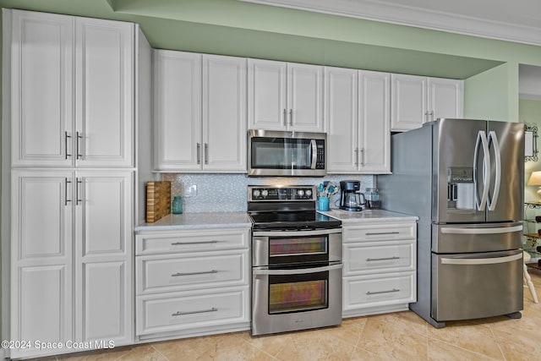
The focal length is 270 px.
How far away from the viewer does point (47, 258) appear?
1.82 meters

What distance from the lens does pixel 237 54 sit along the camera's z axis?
244 cm

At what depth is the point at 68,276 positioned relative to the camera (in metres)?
1.85

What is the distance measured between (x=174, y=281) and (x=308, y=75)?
2136mm

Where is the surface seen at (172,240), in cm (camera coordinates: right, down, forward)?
(-72, 44, 201)

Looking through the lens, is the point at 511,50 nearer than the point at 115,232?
No

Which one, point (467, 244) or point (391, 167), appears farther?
point (391, 167)

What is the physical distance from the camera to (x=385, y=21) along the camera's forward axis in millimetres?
2244

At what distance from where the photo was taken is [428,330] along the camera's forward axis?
7.28 feet

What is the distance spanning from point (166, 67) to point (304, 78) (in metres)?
1.24

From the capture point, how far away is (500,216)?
7.44 ft

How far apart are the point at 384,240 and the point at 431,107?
5.17ft

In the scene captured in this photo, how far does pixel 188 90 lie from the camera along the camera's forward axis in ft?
7.79

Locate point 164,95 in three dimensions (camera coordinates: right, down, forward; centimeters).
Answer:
(-90, -72, 233)

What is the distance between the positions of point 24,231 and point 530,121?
18.9ft

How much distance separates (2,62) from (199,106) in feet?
4.22

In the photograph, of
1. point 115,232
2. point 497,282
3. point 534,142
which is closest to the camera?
point 115,232

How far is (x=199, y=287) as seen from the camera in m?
2.05

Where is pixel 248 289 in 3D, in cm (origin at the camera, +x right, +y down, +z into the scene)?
(-17, 85, 213)

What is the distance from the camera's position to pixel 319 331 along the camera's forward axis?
2.19 m

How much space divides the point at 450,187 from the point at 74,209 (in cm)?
281

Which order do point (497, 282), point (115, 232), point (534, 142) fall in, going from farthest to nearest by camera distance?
point (534, 142), point (497, 282), point (115, 232)

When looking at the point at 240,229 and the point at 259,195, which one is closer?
the point at 240,229
